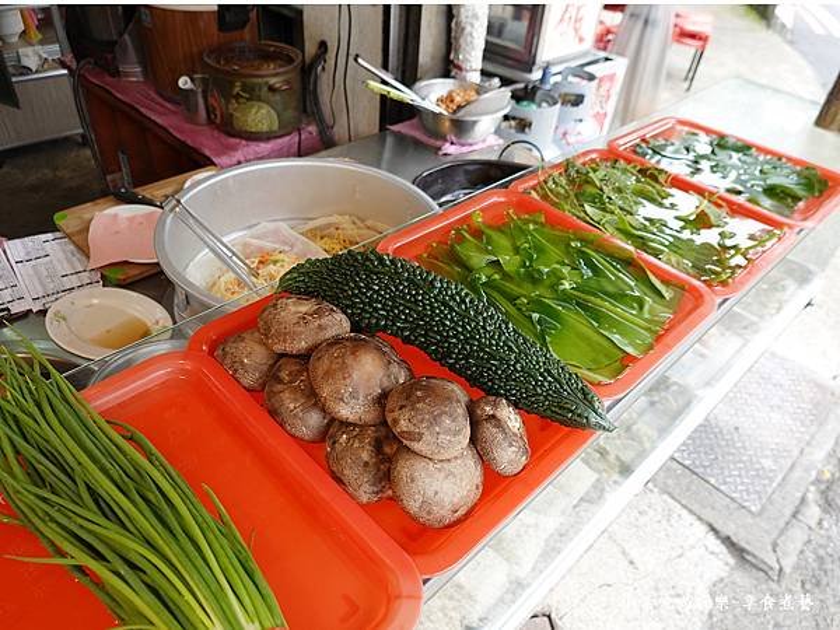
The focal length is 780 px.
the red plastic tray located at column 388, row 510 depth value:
69 cm
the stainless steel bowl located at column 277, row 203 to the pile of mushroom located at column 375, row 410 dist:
58 cm
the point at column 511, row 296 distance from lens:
90 cm
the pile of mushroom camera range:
69 cm
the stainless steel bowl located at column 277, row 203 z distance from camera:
117 cm
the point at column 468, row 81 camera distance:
150 cm
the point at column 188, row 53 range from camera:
167 cm
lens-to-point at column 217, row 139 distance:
162 cm
